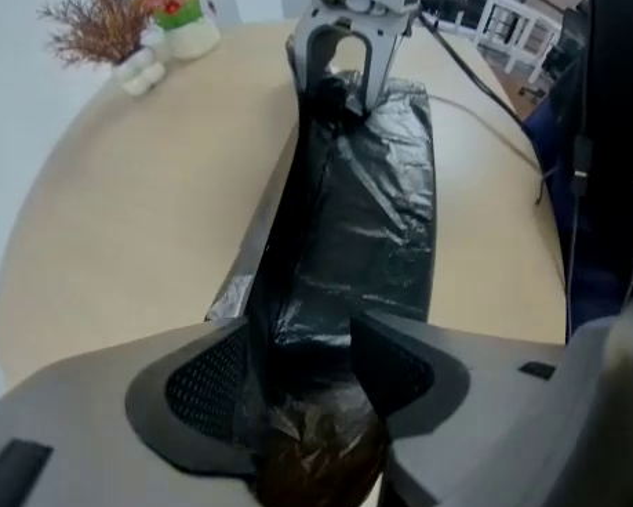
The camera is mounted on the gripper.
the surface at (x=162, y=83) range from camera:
10.5 inches
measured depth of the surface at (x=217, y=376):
2.8 inches
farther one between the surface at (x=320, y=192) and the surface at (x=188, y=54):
the surface at (x=188, y=54)
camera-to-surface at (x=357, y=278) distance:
6.5 inches
